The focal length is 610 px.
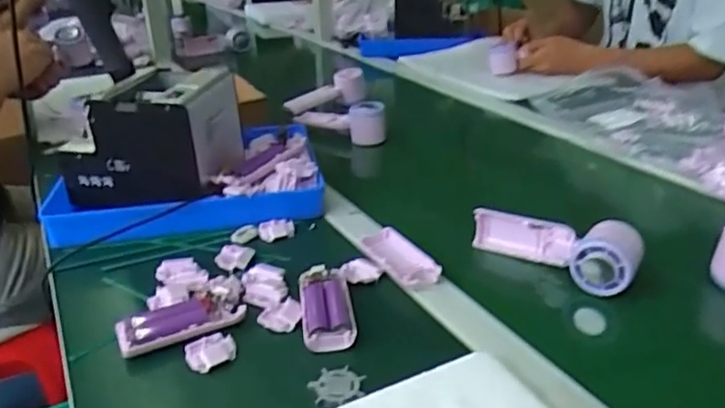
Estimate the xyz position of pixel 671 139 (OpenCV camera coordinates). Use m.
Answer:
(0.427, -0.089, 0.836)

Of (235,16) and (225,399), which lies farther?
(235,16)

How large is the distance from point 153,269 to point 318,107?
48.6 cm

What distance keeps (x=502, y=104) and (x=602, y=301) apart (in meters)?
0.573

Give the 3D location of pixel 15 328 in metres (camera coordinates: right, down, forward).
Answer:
(-0.536, 0.192, 0.934)

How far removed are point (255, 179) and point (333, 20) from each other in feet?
3.332

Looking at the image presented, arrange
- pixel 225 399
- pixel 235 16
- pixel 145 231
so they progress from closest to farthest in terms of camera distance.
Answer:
1. pixel 225 399
2. pixel 145 231
3. pixel 235 16

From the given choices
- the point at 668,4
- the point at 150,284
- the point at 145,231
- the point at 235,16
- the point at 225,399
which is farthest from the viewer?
the point at 235,16

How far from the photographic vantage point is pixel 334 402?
44.7cm

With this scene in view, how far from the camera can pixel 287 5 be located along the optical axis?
1879 millimetres

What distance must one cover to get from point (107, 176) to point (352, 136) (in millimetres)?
379

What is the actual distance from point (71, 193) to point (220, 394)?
378 millimetres

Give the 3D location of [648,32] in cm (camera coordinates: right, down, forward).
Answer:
(58.4, -35.0, 123.4)

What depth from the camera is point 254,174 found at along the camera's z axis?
2.341 ft

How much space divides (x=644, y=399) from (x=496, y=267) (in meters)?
0.206

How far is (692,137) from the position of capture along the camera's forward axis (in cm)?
83.1

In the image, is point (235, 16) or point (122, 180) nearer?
point (122, 180)

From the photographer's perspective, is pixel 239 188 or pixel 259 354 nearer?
pixel 259 354

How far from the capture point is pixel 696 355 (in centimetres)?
61.1

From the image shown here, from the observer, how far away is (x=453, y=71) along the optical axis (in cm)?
128.4

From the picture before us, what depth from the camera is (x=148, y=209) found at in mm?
653

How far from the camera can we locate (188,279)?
1.912 ft

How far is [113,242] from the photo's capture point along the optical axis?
2.160ft
